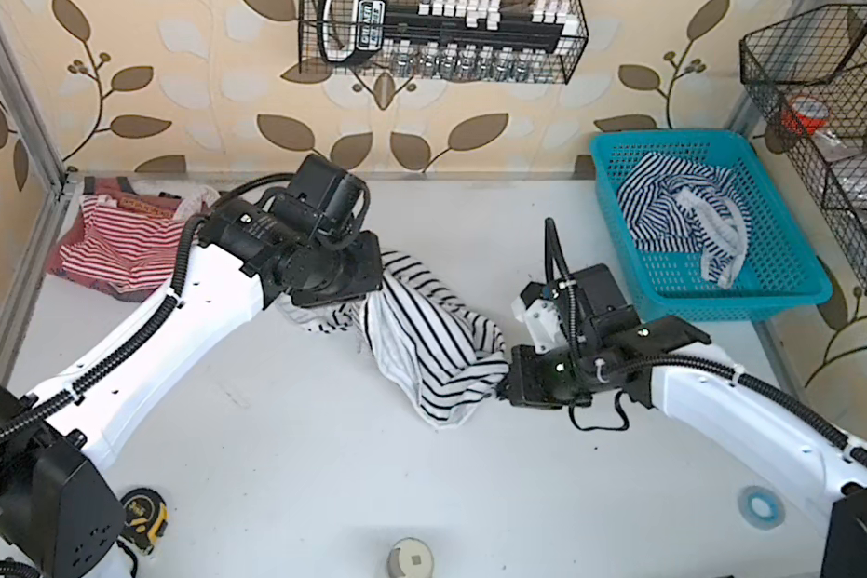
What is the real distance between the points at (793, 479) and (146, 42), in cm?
96.4
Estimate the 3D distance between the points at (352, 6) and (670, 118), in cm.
65.7
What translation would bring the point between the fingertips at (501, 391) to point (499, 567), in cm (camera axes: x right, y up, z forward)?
-1.3, -20.1, -4.5
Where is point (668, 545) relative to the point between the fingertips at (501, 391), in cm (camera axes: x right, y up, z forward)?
23.0, -21.3, 3.9
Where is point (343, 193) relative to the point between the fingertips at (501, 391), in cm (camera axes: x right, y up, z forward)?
-20.2, 23.2, -24.5
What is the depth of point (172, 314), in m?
0.501
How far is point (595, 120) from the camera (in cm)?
116.4
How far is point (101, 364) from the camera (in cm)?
47.3
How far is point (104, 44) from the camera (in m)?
1.066
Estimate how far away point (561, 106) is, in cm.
114.6
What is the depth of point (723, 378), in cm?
56.2
